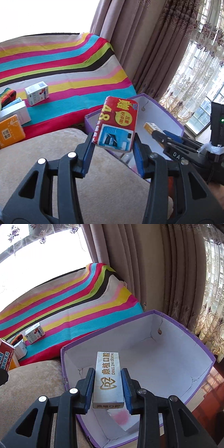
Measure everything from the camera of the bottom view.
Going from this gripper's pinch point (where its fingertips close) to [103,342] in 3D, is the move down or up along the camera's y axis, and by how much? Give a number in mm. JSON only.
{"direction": "up", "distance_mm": 27}

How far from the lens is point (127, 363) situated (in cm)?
30.6

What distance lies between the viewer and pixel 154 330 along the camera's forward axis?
1.149ft

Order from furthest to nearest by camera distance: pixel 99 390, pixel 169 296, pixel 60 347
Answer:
pixel 169 296 → pixel 60 347 → pixel 99 390

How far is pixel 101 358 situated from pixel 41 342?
262 mm

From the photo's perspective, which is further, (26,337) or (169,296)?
(169,296)

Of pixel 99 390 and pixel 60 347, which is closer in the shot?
pixel 99 390

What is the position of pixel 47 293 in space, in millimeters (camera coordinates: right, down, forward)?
(-410, -283, 558)

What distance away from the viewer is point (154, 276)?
65.8 cm

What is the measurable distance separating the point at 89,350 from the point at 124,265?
43.5 cm

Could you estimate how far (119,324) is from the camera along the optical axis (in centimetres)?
28.5

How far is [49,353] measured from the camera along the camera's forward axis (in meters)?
0.240

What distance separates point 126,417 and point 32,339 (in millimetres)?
357

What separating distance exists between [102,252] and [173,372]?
22.31 inches

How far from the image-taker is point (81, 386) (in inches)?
3.08

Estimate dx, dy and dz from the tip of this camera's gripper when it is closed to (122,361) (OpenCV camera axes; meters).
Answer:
(0.035, 0.030, 0.187)

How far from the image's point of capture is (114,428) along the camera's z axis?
0.155 meters

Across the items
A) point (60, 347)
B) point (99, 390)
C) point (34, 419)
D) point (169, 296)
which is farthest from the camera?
point (169, 296)

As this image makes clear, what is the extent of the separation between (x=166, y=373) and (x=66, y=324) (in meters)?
0.351

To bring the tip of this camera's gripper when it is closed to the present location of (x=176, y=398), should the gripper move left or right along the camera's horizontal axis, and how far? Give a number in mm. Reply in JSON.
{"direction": "right", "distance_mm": 56}

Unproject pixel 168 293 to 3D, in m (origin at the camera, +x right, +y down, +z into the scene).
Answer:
(0.486, -0.368, 0.764)

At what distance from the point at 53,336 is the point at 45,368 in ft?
0.457

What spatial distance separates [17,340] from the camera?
27.7cm

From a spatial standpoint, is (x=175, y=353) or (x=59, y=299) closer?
(x=175, y=353)

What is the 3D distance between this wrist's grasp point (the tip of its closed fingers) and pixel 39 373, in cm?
13.7

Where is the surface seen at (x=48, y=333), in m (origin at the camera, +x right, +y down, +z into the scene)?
(-0.213, -0.010, 0.311)

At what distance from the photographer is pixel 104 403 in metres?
0.080
